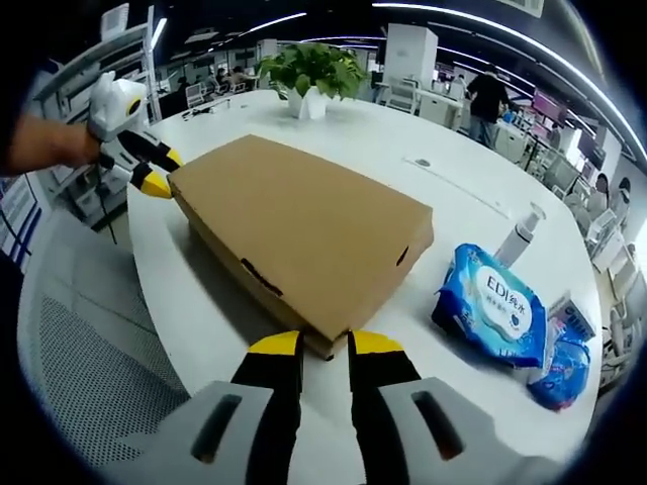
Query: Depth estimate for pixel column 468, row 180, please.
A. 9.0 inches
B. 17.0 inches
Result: B.
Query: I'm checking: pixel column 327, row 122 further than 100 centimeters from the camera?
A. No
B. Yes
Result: A.
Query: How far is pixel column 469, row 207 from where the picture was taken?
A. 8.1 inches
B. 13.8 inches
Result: B.
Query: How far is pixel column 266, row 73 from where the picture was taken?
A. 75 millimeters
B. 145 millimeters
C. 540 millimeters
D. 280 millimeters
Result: C.
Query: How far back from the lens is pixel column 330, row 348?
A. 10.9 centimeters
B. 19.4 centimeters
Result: A.
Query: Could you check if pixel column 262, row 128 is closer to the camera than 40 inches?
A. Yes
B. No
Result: A.
